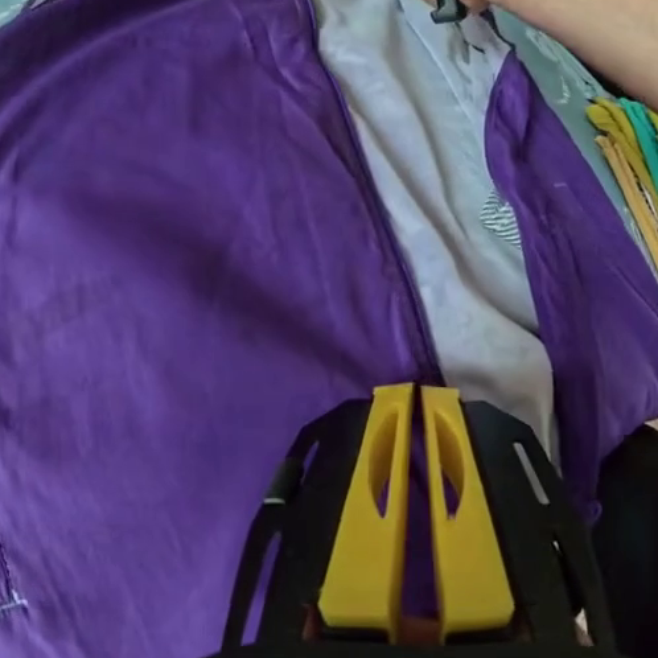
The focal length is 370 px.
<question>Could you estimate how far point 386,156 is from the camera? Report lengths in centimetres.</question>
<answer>27.5 centimetres or so.</answer>
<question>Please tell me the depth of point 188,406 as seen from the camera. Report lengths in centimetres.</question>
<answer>I'd estimate 16.7 centimetres.</answer>
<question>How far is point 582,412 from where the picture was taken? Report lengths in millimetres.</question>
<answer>233 millimetres.</answer>
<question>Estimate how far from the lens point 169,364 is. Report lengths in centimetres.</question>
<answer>Depth: 17.1 centimetres.</answer>
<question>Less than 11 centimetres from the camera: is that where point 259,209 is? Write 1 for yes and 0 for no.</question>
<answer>0</answer>
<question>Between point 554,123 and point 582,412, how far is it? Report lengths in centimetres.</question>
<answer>42.6 centimetres or so.</answer>
